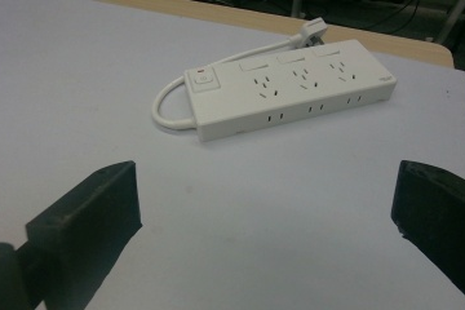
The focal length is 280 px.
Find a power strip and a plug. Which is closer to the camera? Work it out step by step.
Power strip: at (262, 92), depth ≈ 28.2 cm
Plug: at (308, 39), depth ≈ 34.7 cm
Compare the depths: 28.2 < 34.7
Answer: power strip
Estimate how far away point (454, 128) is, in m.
0.284
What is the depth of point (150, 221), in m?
0.224
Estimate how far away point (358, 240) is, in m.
0.213
